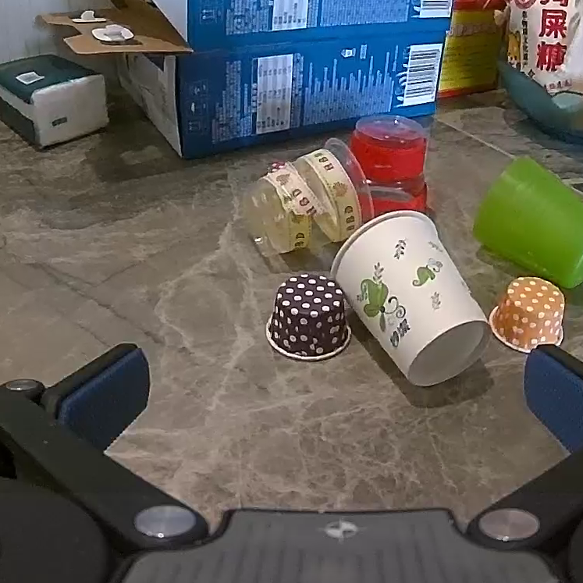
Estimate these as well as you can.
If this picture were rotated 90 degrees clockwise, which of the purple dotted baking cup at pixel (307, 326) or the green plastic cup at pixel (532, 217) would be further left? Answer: the purple dotted baking cup
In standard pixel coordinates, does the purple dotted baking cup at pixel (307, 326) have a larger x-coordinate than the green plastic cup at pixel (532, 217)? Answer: no
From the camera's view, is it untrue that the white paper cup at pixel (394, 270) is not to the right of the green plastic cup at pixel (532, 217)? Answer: no
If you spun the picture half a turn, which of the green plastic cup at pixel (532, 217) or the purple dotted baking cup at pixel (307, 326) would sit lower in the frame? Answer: the green plastic cup
